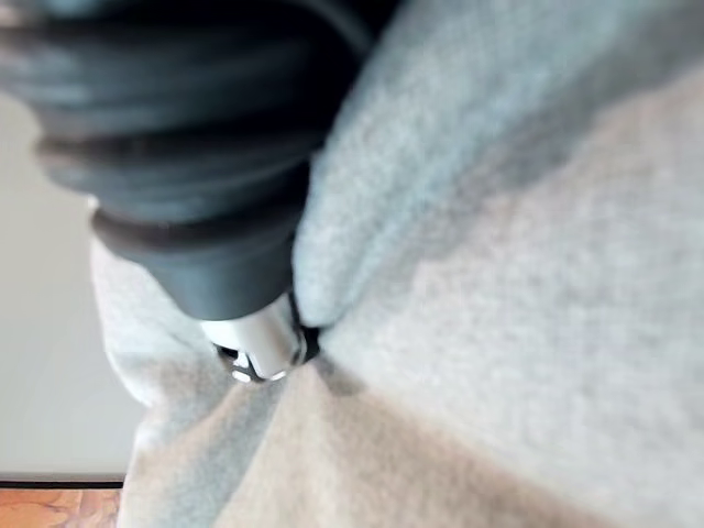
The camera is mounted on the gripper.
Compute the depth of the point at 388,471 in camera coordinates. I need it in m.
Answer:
0.074m
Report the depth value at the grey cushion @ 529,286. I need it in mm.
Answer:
56mm
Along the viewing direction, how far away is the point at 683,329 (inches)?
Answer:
1.8in
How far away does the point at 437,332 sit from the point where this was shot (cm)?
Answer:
6.8cm
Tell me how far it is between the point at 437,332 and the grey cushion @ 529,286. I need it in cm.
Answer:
1.9cm
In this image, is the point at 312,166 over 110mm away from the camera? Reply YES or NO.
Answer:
NO
